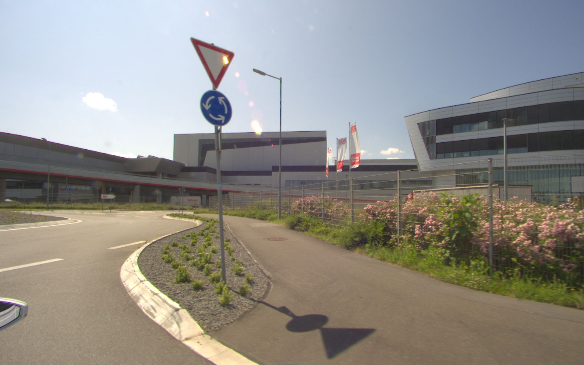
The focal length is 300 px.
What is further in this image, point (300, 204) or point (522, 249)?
point (300, 204)

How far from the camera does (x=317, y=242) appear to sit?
9.44 metres

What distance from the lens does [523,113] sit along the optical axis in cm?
4551

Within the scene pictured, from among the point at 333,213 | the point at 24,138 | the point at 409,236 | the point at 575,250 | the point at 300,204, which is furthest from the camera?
the point at 24,138

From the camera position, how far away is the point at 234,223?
58.7ft

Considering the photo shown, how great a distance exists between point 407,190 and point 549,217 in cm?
270

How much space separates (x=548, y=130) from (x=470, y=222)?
5164 centimetres

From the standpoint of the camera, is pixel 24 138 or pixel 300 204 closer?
pixel 300 204

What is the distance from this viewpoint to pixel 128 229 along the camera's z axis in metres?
13.6

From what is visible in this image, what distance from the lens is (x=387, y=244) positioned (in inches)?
321

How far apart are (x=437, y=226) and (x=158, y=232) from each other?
1085 centimetres

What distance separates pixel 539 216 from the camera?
5.63m

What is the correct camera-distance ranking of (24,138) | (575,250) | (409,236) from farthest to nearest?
(24,138) > (409,236) > (575,250)

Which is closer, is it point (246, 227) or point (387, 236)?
point (387, 236)

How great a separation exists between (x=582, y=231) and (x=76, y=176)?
62006mm

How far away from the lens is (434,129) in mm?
53055

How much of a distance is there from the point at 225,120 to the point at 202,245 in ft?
17.8

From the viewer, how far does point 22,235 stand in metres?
10.4

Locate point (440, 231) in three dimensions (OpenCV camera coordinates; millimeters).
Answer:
(3200, 909, 6458)

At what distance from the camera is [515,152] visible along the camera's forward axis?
1815 inches

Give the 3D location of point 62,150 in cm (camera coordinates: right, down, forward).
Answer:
(-4957, -782, 6443)

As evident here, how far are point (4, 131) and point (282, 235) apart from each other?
218ft

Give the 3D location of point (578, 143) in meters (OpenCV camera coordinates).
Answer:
(40.53, -6.10, 42.25)
